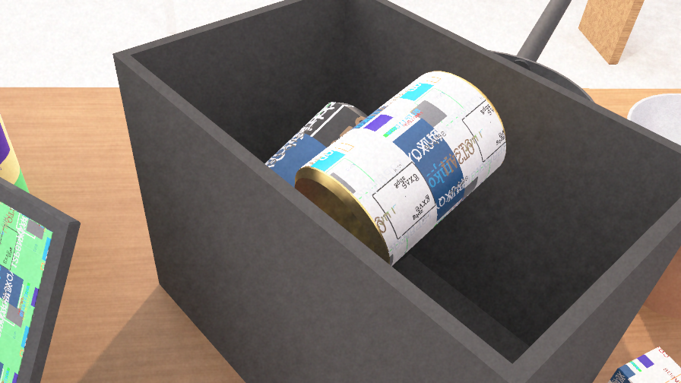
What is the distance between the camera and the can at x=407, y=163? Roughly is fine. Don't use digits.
thirty-two centimetres
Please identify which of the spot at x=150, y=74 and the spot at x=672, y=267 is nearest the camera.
the spot at x=150, y=74
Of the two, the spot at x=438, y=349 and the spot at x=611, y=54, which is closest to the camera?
the spot at x=438, y=349
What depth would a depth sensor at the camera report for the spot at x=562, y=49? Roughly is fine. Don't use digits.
two hundred sixty-one centimetres
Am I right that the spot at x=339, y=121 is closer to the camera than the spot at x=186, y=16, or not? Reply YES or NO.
YES
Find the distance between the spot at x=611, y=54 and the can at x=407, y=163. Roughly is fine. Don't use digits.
two hundred fifty-one centimetres
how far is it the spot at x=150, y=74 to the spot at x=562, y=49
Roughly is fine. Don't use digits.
two hundred fifty-five centimetres
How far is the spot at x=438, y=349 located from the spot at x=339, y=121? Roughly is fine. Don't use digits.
nineteen centimetres
